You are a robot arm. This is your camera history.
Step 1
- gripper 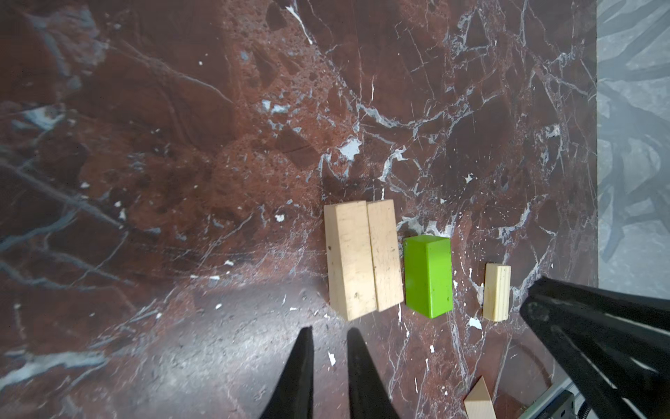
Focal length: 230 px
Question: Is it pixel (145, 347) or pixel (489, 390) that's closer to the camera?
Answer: Pixel (145, 347)

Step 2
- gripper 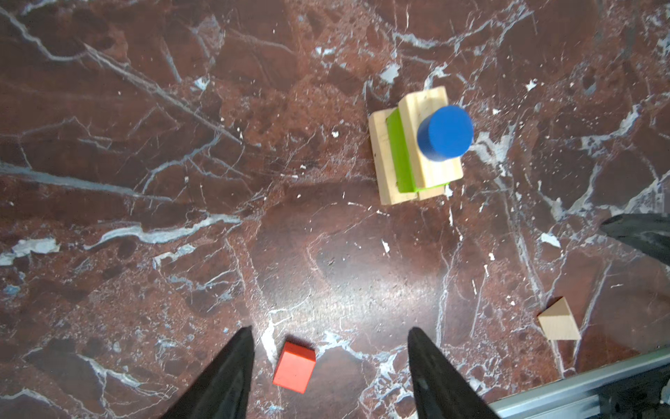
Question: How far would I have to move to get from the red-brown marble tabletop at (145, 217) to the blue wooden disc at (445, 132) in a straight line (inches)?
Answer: 9.6 inches

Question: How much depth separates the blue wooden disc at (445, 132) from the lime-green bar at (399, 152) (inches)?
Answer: 1.7 inches

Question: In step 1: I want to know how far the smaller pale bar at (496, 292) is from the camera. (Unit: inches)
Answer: 10.7 inches

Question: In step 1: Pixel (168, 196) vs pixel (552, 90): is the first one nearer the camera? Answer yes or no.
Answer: Yes

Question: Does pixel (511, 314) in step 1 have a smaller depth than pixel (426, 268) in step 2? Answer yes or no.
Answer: No

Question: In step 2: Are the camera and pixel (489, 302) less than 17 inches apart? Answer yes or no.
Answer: Yes

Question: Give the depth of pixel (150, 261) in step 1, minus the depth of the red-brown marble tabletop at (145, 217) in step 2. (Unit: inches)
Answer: -2.8 inches

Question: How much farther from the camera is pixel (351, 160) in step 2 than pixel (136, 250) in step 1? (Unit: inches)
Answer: 3.8 inches

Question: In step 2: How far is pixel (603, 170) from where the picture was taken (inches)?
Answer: 10.5 inches

